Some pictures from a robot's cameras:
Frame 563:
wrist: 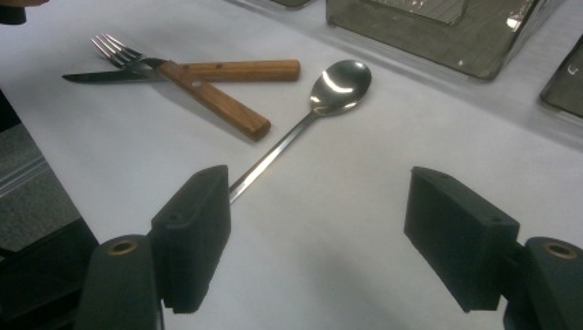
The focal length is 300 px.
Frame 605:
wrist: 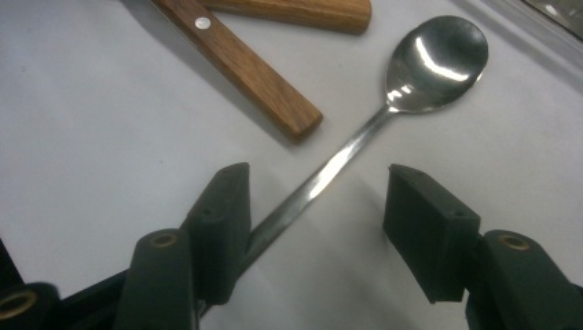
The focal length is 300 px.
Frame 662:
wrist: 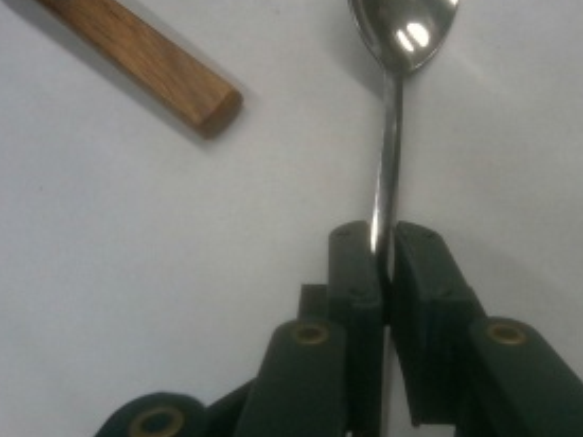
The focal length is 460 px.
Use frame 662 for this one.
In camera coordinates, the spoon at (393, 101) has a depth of 12 centimetres.
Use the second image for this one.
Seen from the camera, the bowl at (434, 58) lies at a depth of 13 centimetres.
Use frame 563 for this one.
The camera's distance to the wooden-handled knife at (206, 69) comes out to 23 centimetres.
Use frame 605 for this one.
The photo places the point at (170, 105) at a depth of 12 centimetres.
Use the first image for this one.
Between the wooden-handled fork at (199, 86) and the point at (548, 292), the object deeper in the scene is the wooden-handled fork at (199, 86).
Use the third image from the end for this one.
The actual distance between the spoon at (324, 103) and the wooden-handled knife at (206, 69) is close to 10 centimetres.
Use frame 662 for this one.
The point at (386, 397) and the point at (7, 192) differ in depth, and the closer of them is the point at (386, 397).
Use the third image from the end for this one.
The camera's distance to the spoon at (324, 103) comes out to 20 centimetres.
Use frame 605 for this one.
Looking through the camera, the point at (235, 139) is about 12 centimetres away.
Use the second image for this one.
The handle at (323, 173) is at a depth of 12 centimetres.
